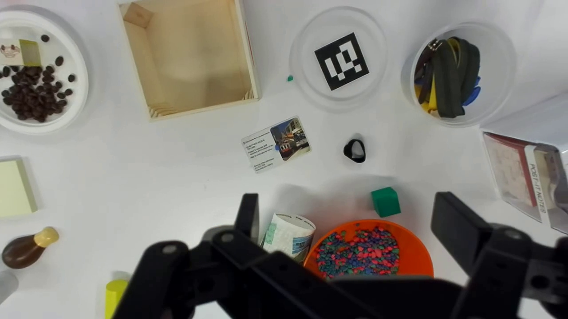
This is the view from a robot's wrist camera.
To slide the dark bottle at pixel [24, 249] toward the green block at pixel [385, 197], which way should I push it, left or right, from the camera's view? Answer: Right.
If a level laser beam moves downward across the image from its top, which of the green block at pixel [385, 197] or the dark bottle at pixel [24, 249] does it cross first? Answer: The green block.
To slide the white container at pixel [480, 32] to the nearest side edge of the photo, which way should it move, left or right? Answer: Right.
